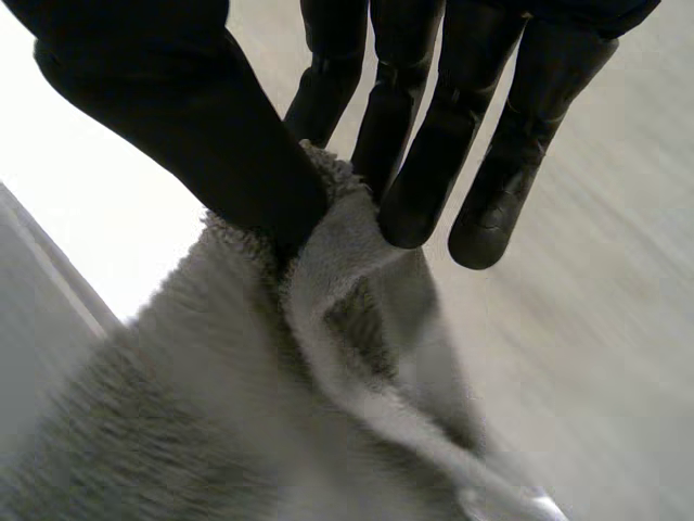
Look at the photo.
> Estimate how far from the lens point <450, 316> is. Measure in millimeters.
Point <450, 316> sits about 583 millimeters away.
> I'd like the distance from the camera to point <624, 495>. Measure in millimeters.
Somewhere near 534 millimeters.
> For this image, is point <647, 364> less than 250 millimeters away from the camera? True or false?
False.
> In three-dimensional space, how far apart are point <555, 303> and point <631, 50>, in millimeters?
Roughly 301 millimeters in a straight line.
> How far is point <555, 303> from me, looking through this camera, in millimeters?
535 millimeters or so.
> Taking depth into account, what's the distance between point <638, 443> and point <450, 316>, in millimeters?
roughly 270 millimeters
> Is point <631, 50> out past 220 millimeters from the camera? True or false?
True.
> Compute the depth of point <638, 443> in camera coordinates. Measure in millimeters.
Estimated at 521 millimeters.
